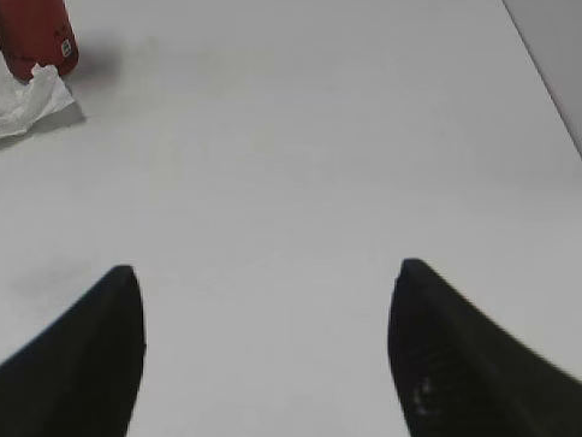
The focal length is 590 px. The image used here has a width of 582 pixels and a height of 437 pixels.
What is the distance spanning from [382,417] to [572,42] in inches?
13.41

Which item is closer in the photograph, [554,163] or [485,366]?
[485,366]

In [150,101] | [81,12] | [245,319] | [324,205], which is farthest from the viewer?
[81,12]

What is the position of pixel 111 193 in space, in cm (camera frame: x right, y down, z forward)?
(-13.0, -1.8, 42.5)

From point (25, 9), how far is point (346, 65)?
26.4 centimetres

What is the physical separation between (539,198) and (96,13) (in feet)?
1.39

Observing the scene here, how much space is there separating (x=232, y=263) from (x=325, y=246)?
0.06 m

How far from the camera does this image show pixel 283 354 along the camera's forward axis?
0.36 m

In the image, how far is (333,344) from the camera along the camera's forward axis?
14.38 inches

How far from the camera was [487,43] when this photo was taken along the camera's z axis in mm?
548

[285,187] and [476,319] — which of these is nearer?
[476,319]

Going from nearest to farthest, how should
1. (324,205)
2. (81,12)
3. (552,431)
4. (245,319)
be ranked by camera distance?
(552,431) → (245,319) → (324,205) → (81,12)

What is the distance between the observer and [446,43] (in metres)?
0.55

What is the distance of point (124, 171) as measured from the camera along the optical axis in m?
0.44

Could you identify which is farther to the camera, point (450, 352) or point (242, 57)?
point (242, 57)

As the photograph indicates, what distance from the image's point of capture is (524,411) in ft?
0.24

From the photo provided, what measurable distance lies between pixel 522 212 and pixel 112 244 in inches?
11.42

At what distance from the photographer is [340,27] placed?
552 mm

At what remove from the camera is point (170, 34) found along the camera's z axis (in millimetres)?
537

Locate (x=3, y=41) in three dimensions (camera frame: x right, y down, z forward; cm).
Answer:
(-22.9, -14.1, 46.1)

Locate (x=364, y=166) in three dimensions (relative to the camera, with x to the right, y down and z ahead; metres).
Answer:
(0.056, -0.040, 0.450)

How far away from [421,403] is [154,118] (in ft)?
1.33

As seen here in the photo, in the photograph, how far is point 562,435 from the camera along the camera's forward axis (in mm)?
68
